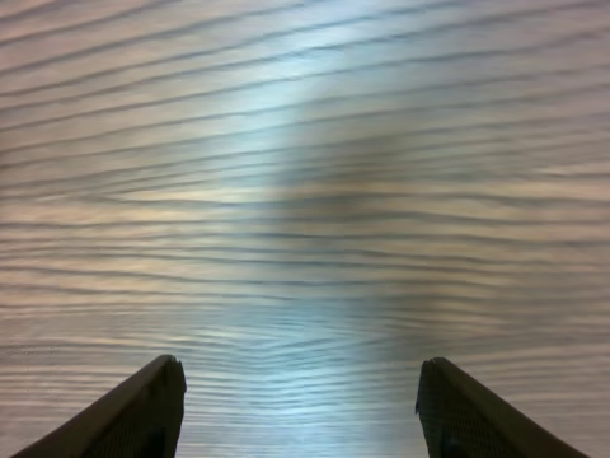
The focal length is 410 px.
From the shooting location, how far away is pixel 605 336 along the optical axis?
0.18 m

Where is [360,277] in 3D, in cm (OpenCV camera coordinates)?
(2.4, 2.2, 18.3)

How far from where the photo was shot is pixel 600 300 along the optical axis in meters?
0.18

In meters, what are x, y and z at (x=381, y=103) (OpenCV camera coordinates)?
(0.030, -0.050, 0.163)

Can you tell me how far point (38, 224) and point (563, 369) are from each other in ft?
0.82

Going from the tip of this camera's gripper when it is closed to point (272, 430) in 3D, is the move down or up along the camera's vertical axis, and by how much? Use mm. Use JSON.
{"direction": "down", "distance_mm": 67}

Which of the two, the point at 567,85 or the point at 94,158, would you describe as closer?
the point at 567,85

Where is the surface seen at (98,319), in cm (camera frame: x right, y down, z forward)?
(-10.0, 4.4, 19.8)

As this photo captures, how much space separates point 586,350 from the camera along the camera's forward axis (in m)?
0.18

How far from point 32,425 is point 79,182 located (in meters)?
0.14

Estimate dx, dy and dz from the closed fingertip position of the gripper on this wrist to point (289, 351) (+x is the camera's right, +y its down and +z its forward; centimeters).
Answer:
(-0.6, 2.4, 10.0)

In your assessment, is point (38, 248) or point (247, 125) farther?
point (38, 248)

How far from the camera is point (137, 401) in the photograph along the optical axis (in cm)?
7.0

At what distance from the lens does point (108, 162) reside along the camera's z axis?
177 millimetres

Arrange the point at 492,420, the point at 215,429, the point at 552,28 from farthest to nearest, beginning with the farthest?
1. the point at 215,429
2. the point at 552,28
3. the point at 492,420

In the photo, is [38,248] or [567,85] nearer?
[567,85]

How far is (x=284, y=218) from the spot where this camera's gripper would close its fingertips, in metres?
0.09

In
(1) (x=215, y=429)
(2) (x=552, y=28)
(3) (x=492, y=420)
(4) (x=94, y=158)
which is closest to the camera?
(3) (x=492, y=420)

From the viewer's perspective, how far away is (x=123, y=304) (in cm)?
19.5

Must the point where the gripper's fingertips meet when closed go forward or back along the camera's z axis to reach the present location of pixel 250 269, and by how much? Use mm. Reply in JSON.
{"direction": "forward", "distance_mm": 91}

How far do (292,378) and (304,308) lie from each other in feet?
0.12

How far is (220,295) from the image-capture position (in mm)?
190

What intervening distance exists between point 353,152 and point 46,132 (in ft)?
0.43

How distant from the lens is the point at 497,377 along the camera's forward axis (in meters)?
0.19

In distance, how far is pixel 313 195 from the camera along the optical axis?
0.17m

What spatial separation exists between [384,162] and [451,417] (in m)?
0.11

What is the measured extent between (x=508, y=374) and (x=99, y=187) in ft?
0.67
